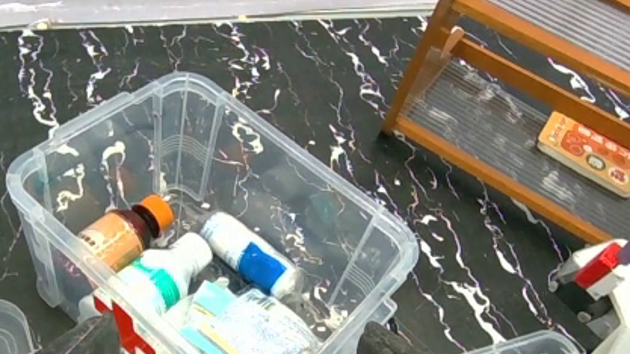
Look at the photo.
the red cross sideways correction: Left by 66 millimeters.
fingertips to the red cross along approach axis: 118 millimeters.
the brown orange-capped bottle sideways distance from gripper: Left by 85 millimeters.
distance camera to the brown orange-capped bottle: 429 millimeters.
